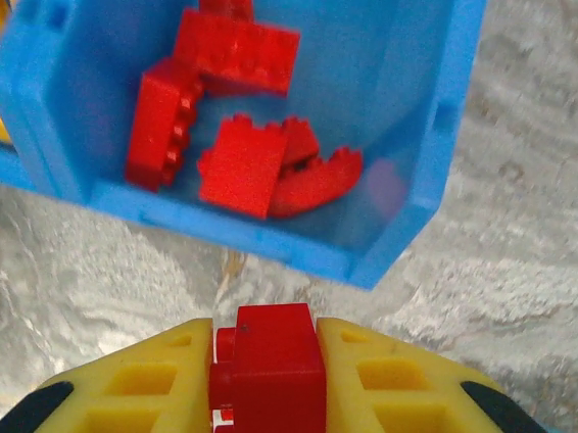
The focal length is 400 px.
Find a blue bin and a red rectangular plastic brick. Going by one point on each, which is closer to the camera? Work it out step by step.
Blue bin: at (387, 14), depth ≈ 25.3 cm
Red rectangular plastic brick: at (253, 55), depth ≈ 21.2 cm
Compare the depths: 21.2 < 25.3
Closer: red rectangular plastic brick
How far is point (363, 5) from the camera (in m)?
0.254
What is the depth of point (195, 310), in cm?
23.8
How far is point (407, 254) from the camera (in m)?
0.238
